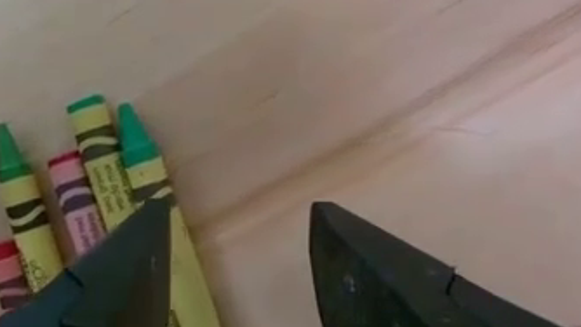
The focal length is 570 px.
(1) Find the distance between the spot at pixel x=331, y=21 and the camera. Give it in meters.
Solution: 0.120 m.
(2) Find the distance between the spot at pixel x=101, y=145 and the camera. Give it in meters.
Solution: 0.118 m.
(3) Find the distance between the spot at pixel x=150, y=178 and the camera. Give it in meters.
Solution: 0.119 m.
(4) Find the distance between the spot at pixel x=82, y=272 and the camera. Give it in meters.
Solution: 0.071 m.
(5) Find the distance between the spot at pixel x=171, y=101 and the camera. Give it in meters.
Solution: 0.123 m.
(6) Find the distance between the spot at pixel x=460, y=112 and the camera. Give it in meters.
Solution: 0.122 m.
